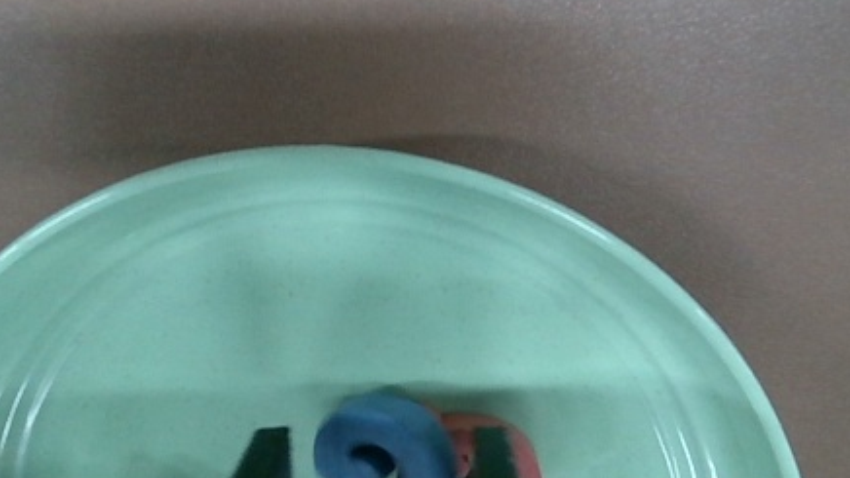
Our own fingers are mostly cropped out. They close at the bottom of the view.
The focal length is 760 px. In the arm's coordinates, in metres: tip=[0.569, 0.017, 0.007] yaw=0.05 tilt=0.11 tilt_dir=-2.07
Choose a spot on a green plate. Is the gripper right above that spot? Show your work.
Green plate: pixel (94, 285)
Spot straight below the gripper: (379, 467)
Error right in the image ≈ -0.059 m
Error up in the image ≈ 0.041 m
Image right, in the arm's axes = (cos(yaw), sin(yaw)) = (cos(0.05), sin(0.05)) = (0.999, 0.050)
Image up, in the arm's axes = (-sin(yaw), cos(yaw)) = (-0.050, 0.999)
Move = error right × image right + error up × image up = -0.059 × (0.999, 0.050) + 0.041 × (-0.050, 0.999) = (-0.061, 0.038) m
Target = tip + move = (0.569, 0.017) + (-0.061, 0.038) = (0.508, 0.055) m
Length of the move = √((-0.061)² + 0.038²) = 0.072 m
Lined up (within 0.02 m)? 0.072 ≥ 0.02, so no
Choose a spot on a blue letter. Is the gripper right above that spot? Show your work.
Blue letter: pixel (381, 467)
Spot straight below the gripper: (379, 467)
Error right in the image ≈ 0.001 m
Error up in the image ≈ 0.006 m
Image right, in the arm's axes = (cos(yaw), sin(yaw)) = (cos(0.05), sin(0.05)) = (0.999, 0.050)
Image up, in the arm's axes = (-sin(yaw), cos(yaw)) = (-0.050, 0.999)
Move = error right × image right + error up × image up = 0.001 × (0.999, 0.050) + 0.006 × (-0.050, 0.999) = (0.001, 0.006) m
Target = tip + move = (0.569, 0.017) + (0.001, 0.006) = (0.570, 0.023) m
Length of the move = √(0.001² + 0.006²) = 0.006 m
Lined up (within 0.02 m)? 0.006 < 0.02, so yes
